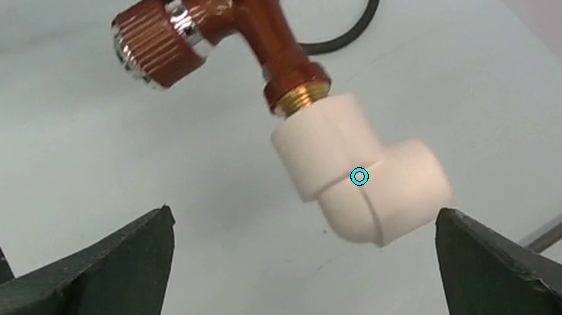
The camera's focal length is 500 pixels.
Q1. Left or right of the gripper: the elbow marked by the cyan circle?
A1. Right.

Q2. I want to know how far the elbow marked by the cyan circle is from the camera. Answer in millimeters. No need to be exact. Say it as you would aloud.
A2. One hundred seventy-eight millimetres.

